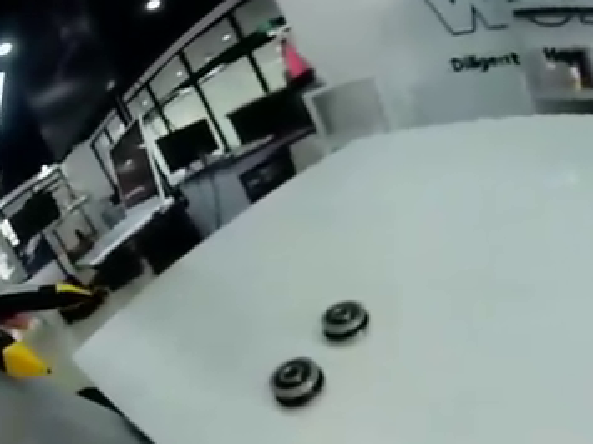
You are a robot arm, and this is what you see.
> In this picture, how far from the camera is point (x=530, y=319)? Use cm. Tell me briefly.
23.6cm from the camera.
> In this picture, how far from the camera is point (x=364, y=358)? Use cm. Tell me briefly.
27.4cm from the camera.
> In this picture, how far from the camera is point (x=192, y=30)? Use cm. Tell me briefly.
353.0cm from the camera.
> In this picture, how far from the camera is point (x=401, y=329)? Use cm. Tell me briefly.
28.9cm from the camera.
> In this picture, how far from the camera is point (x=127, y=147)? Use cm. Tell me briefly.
89.6cm from the camera.
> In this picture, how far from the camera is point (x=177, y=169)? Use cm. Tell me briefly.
288.0cm from the camera.
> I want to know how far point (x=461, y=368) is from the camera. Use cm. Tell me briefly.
Approximately 22.4cm.
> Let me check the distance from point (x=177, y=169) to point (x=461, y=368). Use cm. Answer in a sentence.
It's about 294.0cm.
